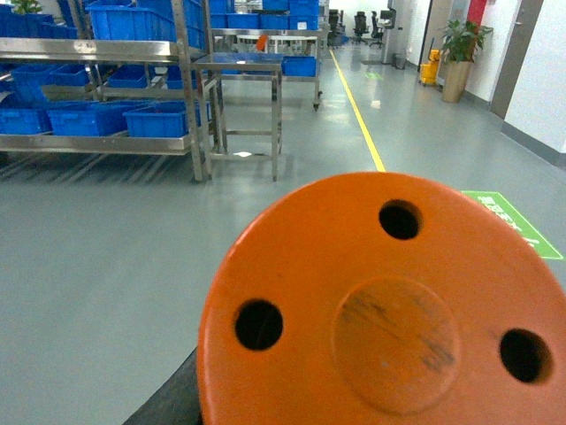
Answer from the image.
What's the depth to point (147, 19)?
189.2 cm.
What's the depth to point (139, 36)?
193.1 cm.
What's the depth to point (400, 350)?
6.7 cm.
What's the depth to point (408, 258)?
7.4 cm.
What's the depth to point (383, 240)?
7.6 cm.
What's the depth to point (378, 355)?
6.7 cm.
